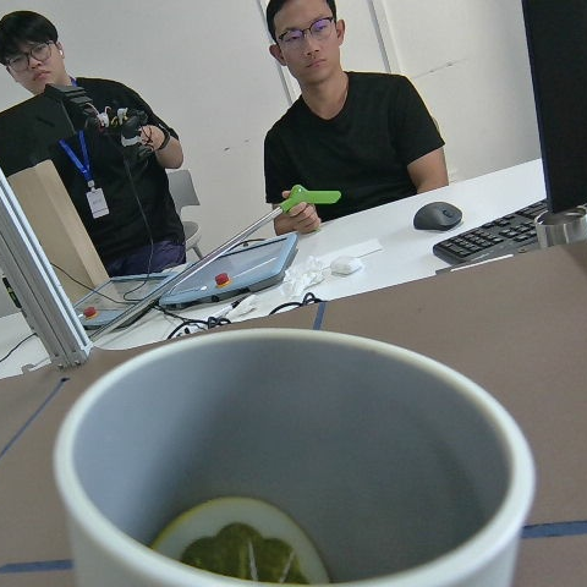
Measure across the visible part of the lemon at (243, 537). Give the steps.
Physical size ≈ 3.6 cm
Edges: (167, 525), (315, 549)
Size in pixels = √((315 − 167)² + (549 − 525)²) = 150 px
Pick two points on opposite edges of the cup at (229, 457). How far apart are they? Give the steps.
Physical size ≈ 9.4 cm
Edges: (54, 457), (531, 457)
Size in pixels = 531 − 54 = 477 px
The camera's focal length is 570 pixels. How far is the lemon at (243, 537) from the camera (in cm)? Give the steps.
Distance from the camera = focal length × physical size ÷ size in pixels = 570 × 3.6 ÷ 150 = 13.7 cm
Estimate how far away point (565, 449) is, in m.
0.395
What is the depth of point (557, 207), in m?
0.659
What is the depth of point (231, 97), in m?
2.547
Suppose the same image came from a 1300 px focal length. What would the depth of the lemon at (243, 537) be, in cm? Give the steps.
Distance from the camera = focal length × physical size ÷ size in pixels = 1300 × 3.6 ÷ 150 = 31.2 cm
